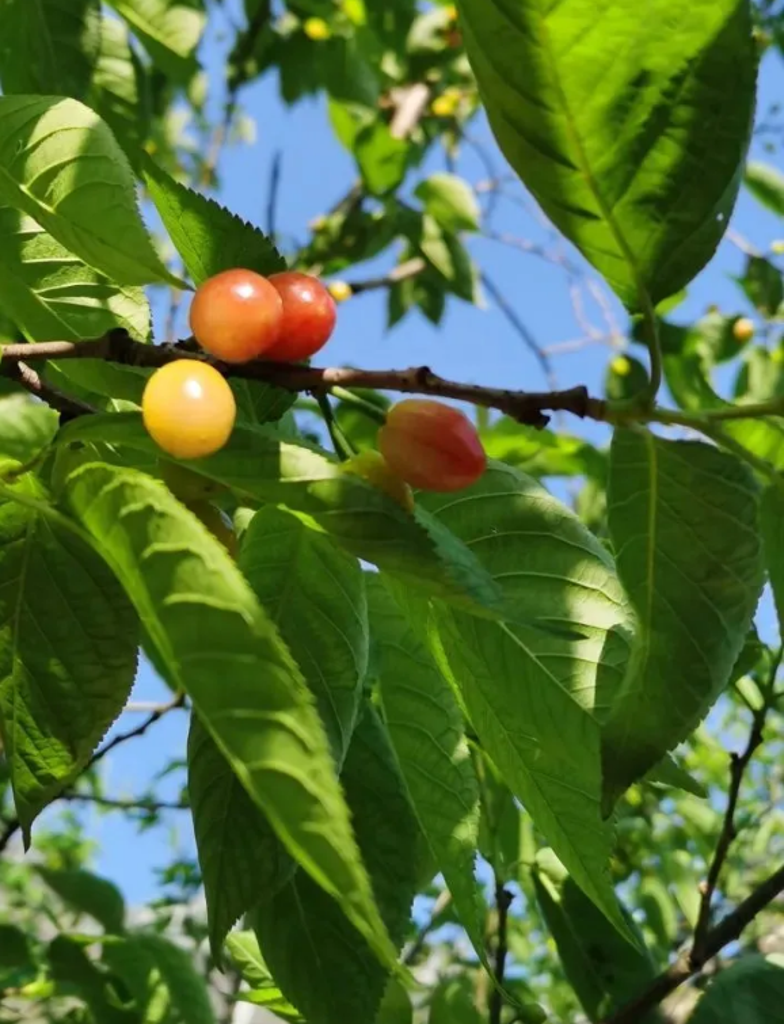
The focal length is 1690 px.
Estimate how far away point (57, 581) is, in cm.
30.9
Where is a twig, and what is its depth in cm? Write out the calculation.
Pixel: (729, 814)
Edges: (693, 958), (780, 648)
Size in the image = √((780 − 693)² + (958 − 648)²) = 322 px
Actual size ≈ 10.1 cm
Distance from the camera = focal length × actual size / size in the image = 1690 × 10.1 / 322 = 53.0 cm
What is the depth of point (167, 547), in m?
0.234
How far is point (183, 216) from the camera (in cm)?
31.7
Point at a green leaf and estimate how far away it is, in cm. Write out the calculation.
Pixel: (228, 670)
Edges: (98, 463), (391, 959)
Size in the image = √((391 − 98)² + (959 − 463)²) = 576 px
Actual size ≈ 7.8 cm
Distance from the camera = focal length × actual size / size in the image = 1690 × 7.8 / 576 = 22.9 cm
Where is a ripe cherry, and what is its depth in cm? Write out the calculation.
Pixel: (432, 445)
Edges: (387, 421), (480, 474)
Size in the image = √((480 − 387)² + (474 − 421)²) = 107 px
Actual size ≈ 1.7 cm
Distance from the camera = focal length × actual size / size in the image = 1690 × 1.7 / 107 = 26.9 cm
